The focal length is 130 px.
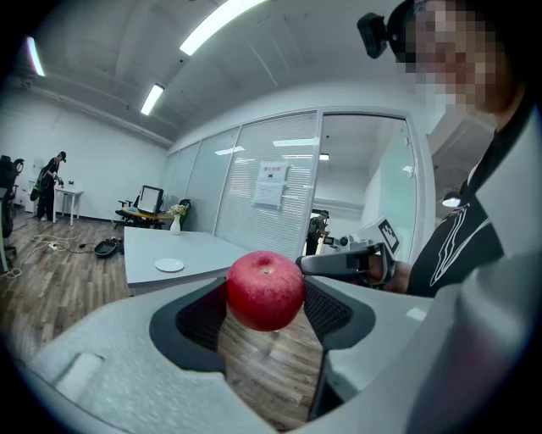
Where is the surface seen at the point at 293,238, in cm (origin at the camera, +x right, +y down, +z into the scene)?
(21.3, 21.1, 114.7)

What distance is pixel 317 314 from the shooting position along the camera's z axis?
7.1 cm

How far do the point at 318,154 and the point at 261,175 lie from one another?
2.109ft

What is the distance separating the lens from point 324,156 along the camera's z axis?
3.20 metres

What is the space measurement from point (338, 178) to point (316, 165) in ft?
10.56

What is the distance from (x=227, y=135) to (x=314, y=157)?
1538 mm

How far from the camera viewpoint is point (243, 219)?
1438 millimetres

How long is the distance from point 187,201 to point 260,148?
1467 mm

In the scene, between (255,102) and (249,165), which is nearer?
(249,165)

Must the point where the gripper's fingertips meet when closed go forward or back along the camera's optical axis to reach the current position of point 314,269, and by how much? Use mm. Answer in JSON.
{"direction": "forward", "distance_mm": 46}

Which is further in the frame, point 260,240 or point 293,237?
point 260,240

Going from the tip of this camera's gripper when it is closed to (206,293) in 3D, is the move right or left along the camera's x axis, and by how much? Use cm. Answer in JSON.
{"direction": "left", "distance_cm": 4.6}

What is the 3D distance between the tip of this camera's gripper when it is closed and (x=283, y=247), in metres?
1.10

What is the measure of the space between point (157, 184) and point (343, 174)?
19.914 ft

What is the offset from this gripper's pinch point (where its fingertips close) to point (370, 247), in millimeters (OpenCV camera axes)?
(156, -2, 64)

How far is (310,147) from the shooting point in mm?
1176

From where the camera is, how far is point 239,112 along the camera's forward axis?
1.85 m

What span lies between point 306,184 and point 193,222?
181.6 cm

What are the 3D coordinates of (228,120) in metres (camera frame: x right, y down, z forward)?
(-0.760, -1.724, 1.950)

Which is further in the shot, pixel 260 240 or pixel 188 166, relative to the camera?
pixel 188 166

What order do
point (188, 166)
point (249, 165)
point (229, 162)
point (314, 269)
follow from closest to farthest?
1. point (314, 269)
2. point (249, 165)
3. point (229, 162)
4. point (188, 166)

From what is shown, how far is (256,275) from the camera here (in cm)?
8.7

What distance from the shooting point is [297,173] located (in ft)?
3.96

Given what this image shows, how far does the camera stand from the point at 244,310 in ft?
0.25

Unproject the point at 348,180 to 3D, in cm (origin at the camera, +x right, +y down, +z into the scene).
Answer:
(245.1, -108.4, 356.6)

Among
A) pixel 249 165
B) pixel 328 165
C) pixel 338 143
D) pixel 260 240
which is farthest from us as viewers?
pixel 328 165

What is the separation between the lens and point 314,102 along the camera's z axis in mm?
1220
